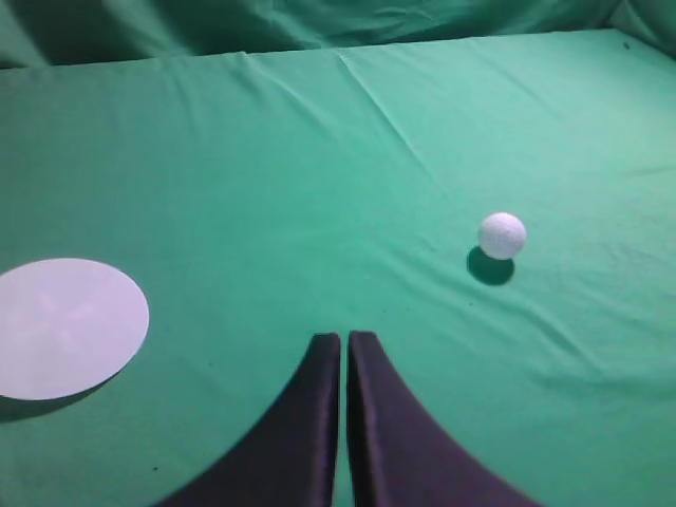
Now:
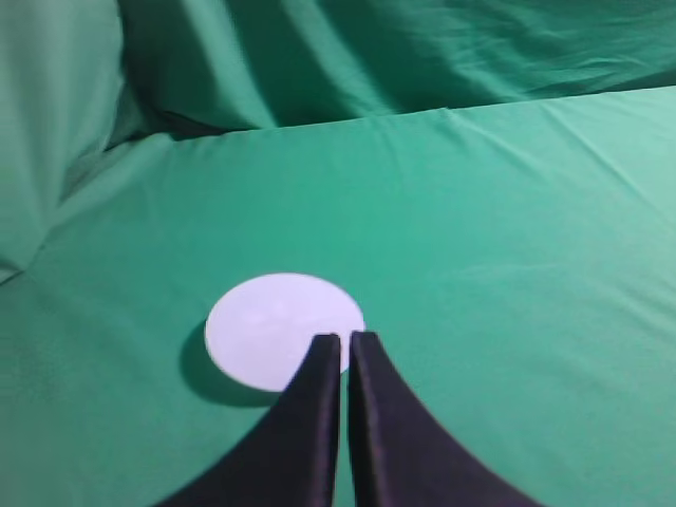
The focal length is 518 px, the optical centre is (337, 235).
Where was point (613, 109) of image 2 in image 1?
[400, 62]
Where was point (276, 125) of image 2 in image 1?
[47, 62]
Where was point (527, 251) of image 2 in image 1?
[314, 217]
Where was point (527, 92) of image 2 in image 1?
[326, 38]
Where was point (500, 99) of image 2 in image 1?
[299, 45]
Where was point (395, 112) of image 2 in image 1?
[191, 53]
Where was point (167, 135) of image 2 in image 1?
out of view
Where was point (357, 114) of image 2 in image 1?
[147, 54]
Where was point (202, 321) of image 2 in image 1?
out of view
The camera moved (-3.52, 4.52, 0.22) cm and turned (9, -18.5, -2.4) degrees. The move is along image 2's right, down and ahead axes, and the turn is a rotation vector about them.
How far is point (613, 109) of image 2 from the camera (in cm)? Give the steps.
In image 1: (400, 62)
Lens distortion: small
With the camera's turn undone = (400, 62) rotated by (-9, 18.5, 2.4) degrees = (583, 143)
Disparity in y = 143 − 109 = 34 px
Pixels from centre = 143 − 235 = -92 px
Depth = (focal length × move down − pixels from centre × move ahead) ÷ disparity = (518 × 4.52 − (-92) × 0.22) ÷ 34 = (2341.36 − (-20.24)) ÷ 34 = 2361.6 ÷ 34 = 69.5 cm
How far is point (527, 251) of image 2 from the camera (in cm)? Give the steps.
In image 1: (314, 217)
Lens distortion: small
With the camera's turn undone = (314, 217) rotated by (-9, 18.5, 2.4) degrees = (485, 303)
Disparity in y = 303 − 251 = 52 px
Pixels from centre = 303 − 235 = 68 px
Depth = (focal length × move down − pixels from centre × move ahead) ÷ disparity = (518 × 4.52 − 68 × 0.22) ÷ 52 = (2341.36 − 14.96) ÷ 52 = 2326.4 ÷ 52 = 44.7 cm
